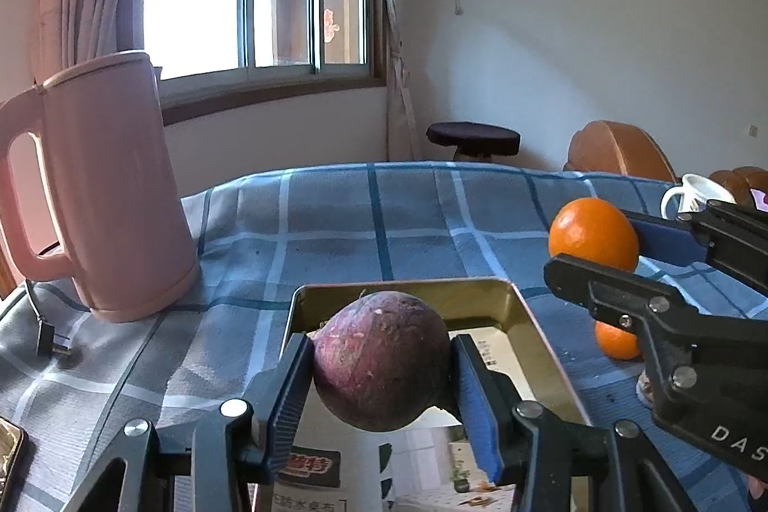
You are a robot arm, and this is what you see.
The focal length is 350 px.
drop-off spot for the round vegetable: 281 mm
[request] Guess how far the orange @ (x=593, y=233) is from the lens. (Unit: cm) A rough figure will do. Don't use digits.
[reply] Eleven centimetres.
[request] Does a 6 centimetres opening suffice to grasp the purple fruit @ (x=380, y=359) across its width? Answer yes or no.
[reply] Yes.
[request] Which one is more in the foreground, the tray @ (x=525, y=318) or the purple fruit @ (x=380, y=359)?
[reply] The purple fruit.
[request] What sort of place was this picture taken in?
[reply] It looks like a room in a home, with a curtained window and a pale wall.
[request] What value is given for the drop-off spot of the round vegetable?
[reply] The value given for the drop-off spot is 281 mm.
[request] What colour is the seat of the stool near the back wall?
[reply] Dark purple or nearly black
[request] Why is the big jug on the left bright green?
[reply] The big jug on the left is actually pink, not green.
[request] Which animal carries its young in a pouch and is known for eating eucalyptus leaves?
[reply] The koala carries its young in a pouch and eats eucalyptus leaves.
